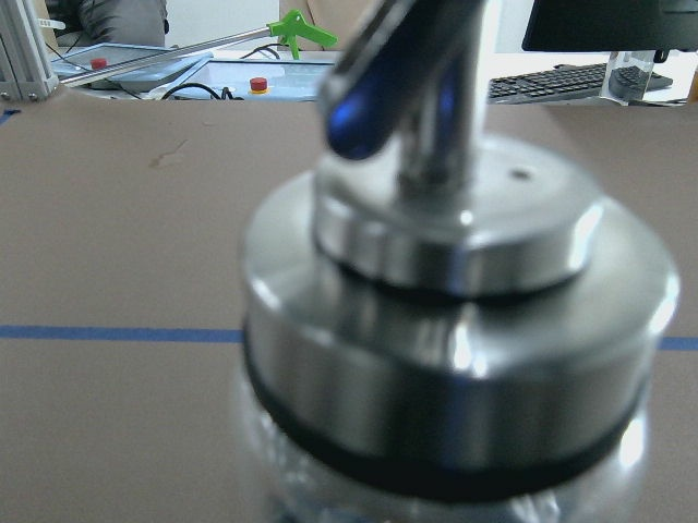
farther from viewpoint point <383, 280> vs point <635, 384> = Point <635, 384>
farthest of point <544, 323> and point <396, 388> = Point <544, 323>
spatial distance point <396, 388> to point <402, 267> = 5.1 centimetres
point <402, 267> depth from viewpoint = 21.2 centimetres
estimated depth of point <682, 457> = 22.2 centimetres
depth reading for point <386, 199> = 22.6 centimetres
